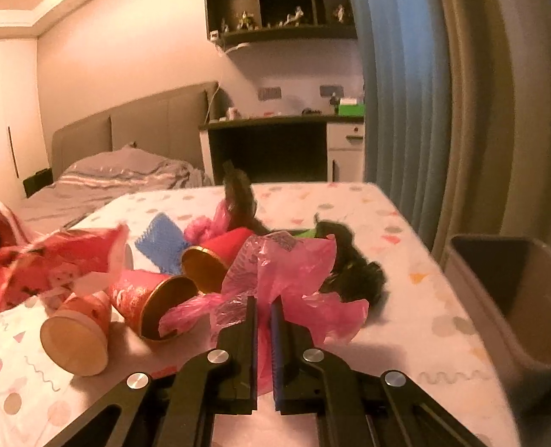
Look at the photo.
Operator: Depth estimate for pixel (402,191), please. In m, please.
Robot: around 0.789 m
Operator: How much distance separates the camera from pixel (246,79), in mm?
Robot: around 1731 mm
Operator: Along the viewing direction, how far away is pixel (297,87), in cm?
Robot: around 173.8 cm
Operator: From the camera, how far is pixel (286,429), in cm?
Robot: around 14.3 cm
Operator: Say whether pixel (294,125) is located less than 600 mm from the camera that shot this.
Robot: no
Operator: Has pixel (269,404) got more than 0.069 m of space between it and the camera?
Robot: yes
